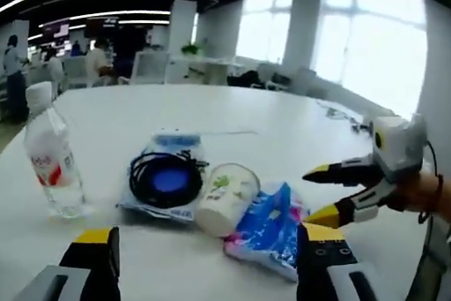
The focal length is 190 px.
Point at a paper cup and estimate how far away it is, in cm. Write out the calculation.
Location: (232, 186)
Edges: (204, 189), (246, 210)
Size in the image = √((246 - 204)² + (210 - 189)²) = 47 px
Physical size ≈ 5.7 cm
Depth = focal length · physical size / size in the image = 190 · 5.7 / 47 = 23.0 cm
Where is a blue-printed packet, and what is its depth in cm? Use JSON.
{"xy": [264, 237], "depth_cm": 20.2}
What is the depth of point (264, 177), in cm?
33.8
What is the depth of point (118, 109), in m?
0.57
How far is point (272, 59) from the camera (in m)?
3.09
